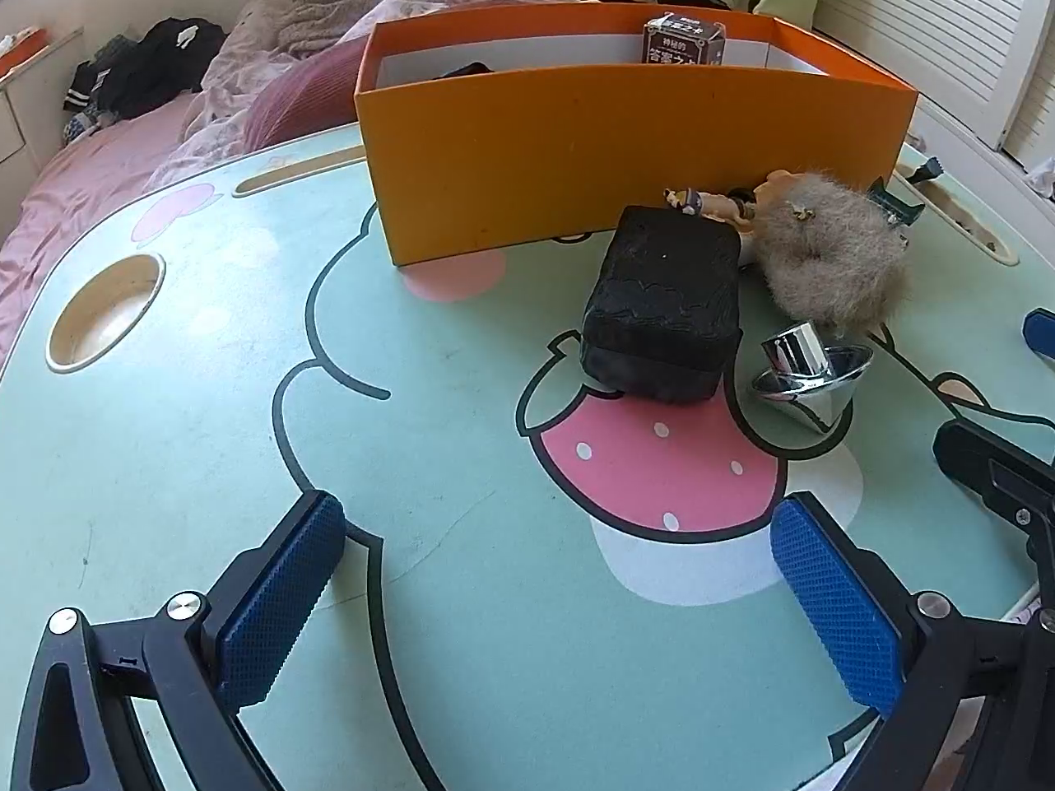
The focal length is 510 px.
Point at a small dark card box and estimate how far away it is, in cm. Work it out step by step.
Location: (661, 330)
Opposite edges: (595, 287), (738, 324)
Apparent size = sqrt((738 - 595)**2 + (324 - 287)**2) = 148 px
Actual size ~ 4.1 cm
Depth = focal length * actual size / apparent size = 510 * 4.1 / 148 = 14.1 cm
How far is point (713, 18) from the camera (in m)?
0.245
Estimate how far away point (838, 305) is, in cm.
14.1
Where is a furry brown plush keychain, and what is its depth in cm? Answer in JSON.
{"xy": [829, 255], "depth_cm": 14.6}
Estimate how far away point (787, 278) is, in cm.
15.4
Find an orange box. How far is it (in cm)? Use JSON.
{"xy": [541, 148], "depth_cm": 16.4}
